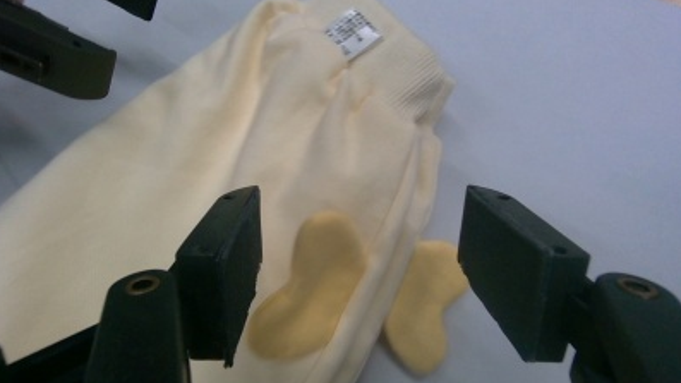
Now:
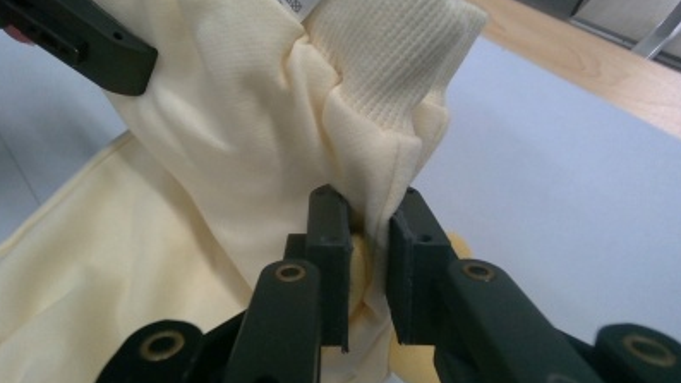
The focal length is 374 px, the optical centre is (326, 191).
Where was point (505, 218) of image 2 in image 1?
[560, 166]
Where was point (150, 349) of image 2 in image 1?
on the gripper
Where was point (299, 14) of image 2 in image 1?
moved
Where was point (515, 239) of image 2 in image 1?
[576, 189]
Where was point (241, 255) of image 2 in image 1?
hidden
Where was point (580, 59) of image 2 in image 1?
out of view
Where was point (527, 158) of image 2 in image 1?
[581, 90]
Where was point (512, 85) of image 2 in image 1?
[552, 4]
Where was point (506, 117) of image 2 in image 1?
[550, 44]
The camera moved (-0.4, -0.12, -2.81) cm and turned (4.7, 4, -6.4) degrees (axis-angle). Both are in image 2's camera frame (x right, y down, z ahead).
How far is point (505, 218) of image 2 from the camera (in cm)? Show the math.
Match in image 1: (560, 166)
Lens distortion: small
Without the rotation = (560, 166) rotated by (-4.7, -4, 6.4) degrees = (525, 221)
Disparity in x = 525 - 505 = 20 px
Pixels from centre = 525 - 326 = 199 px
Depth = (focal length * move right - pixels from centre * move ahead) / disparity = (374 * (-0.4) - 199 * (-2.81)) / 20 = (-149.6 - (-559.19)) / 20 = 409.59 / 20 = 20.5 cm
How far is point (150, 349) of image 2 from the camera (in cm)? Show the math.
Match in image 1: it moves with the camera, so can't triangulate
Depth: about 5.4 cm
